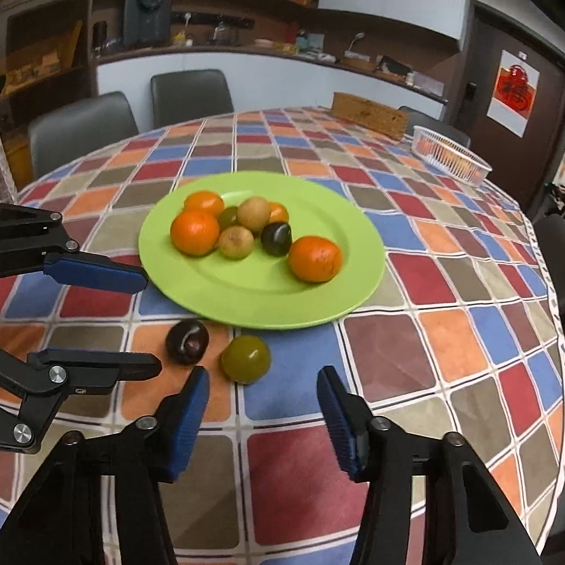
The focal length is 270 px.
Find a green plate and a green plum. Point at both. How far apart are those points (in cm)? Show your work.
Green plate: at (303, 300), depth ≈ 18.4 cm
Green plum: at (246, 359), depth ≈ 14.6 cm
Offset in the image plane ≈ 4.9 cm
Depth offset = 18.4 - 14.6 = 3.8 cm
Straight-line distance = √(offset in the image plane² + depth offset²) = √(4.9² + 3.8²) = 6.2 cm
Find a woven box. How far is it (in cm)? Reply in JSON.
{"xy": [368, 115], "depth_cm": 66.1}
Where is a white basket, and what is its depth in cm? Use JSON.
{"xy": [450, 159], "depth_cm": 51.2}
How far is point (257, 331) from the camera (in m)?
0.182
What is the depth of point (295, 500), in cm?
11.4
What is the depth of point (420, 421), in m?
0.146
